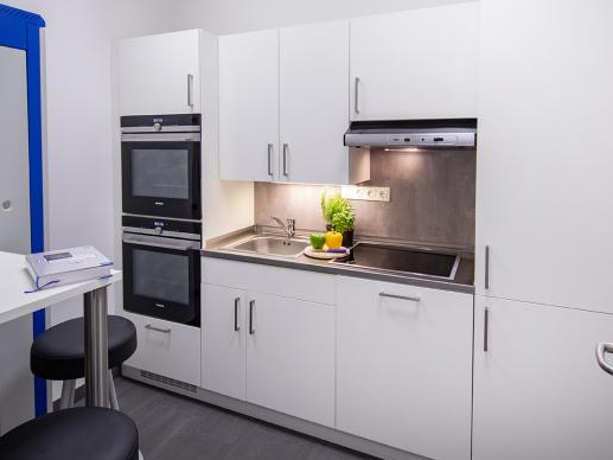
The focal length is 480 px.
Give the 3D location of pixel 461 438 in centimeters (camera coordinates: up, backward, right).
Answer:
(-90, -204, 67)

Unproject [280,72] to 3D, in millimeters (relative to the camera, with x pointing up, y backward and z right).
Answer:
(827, -2507, -135)

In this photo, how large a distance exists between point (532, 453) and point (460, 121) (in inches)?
56.2

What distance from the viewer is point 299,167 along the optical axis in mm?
2506

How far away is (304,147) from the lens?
2.48m

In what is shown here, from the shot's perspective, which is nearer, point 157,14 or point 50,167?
point 50,167

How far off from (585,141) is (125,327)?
1928 mm

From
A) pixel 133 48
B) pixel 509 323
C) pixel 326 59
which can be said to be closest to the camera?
pixel 509 323

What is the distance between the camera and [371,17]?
2.22 metres

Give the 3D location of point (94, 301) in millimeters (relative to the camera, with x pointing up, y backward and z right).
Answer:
(-207, -1417, -612)

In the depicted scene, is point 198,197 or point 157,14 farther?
point 157,14

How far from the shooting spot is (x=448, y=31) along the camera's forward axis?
6.74ft

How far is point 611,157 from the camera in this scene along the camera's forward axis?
1.67 meters

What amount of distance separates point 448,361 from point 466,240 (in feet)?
2.39

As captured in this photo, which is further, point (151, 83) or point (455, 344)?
point (151, 83)

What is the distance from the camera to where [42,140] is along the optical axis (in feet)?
6.76

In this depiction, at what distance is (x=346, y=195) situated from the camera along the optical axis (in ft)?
9.25

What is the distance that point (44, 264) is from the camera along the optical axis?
4.53 ft

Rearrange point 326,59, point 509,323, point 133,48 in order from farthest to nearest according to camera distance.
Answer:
point 133,48
point 326,59
point 509,323

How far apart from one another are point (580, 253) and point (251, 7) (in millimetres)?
2412

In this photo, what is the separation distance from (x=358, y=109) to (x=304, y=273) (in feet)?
2.77

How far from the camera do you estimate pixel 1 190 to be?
75.7 inches

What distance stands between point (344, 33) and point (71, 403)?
2002 mm
